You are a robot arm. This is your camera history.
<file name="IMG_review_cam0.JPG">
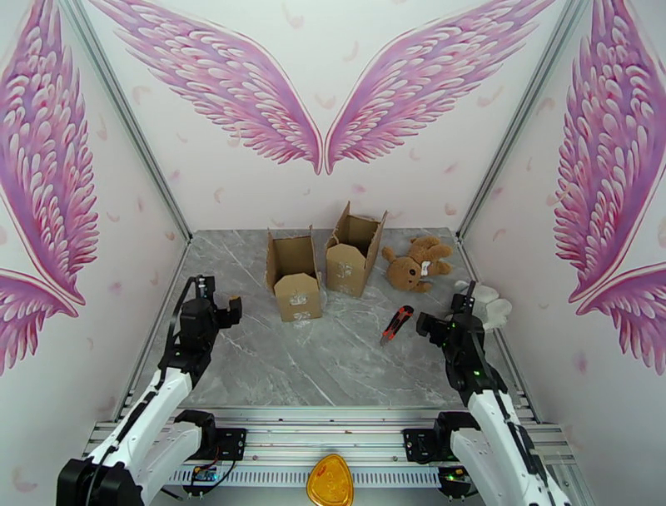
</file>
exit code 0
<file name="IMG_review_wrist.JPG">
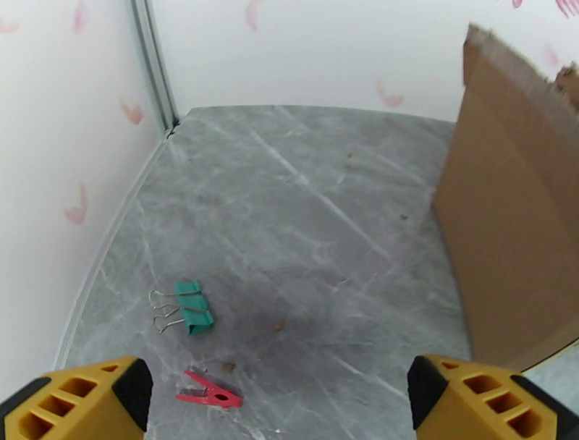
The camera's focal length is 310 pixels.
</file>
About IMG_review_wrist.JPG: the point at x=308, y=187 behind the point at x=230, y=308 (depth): 10 cm
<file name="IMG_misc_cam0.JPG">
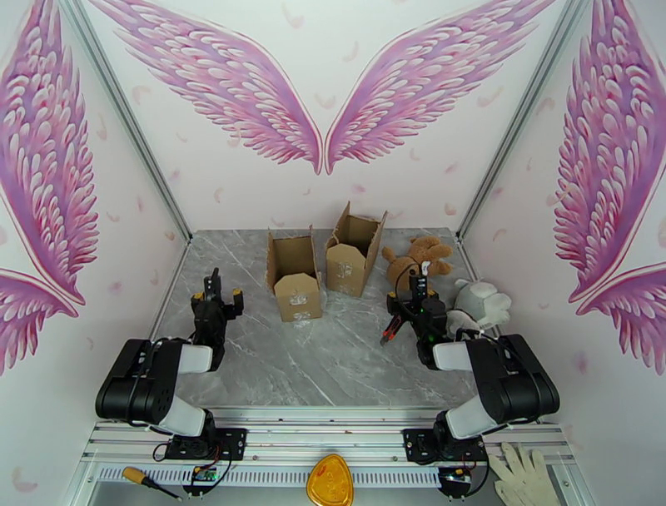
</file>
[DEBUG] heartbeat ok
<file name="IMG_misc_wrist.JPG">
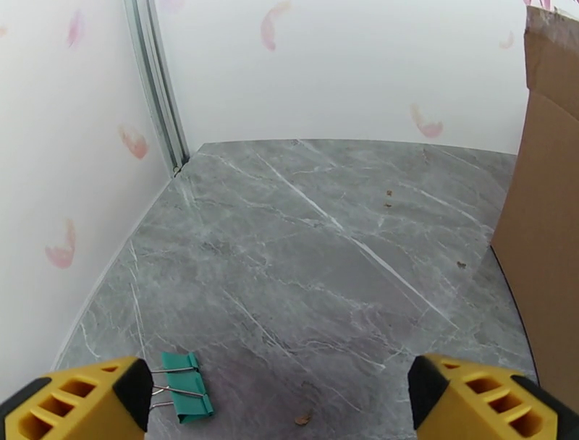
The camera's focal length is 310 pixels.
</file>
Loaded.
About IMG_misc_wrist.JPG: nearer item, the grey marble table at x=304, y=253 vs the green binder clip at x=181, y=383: The green binder clip
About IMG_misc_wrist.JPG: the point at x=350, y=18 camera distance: 32 cm
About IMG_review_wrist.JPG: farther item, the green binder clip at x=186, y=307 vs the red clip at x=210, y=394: The green binder clip
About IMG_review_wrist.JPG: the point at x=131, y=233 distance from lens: 34 cm
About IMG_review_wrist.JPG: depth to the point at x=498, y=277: 19 cm
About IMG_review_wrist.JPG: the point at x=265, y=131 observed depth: 45 cm
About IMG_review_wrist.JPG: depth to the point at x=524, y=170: 15 cm
